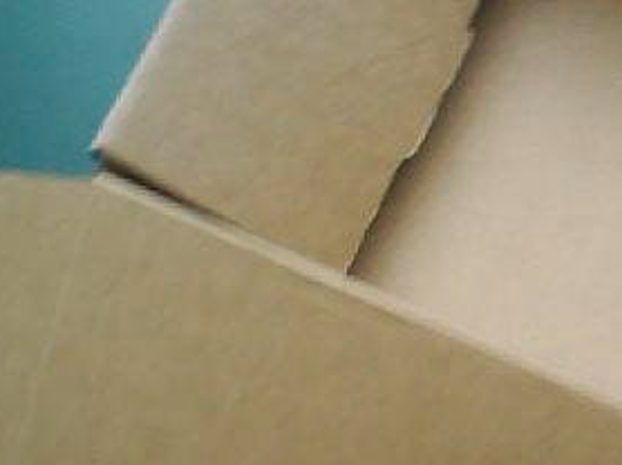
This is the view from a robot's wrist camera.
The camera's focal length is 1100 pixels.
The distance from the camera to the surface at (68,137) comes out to 49.3 cm.
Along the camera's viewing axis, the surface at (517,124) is 44.8 cm out.
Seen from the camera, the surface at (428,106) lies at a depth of 43.8 cm.
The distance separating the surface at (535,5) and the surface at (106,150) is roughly 21.8 cm.
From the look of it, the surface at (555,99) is 44.8 cm from the camera.
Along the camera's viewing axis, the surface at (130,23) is 50.8 cm out.
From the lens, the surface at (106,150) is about 33.0 cm away.
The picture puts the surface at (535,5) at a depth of 46.6 cm.
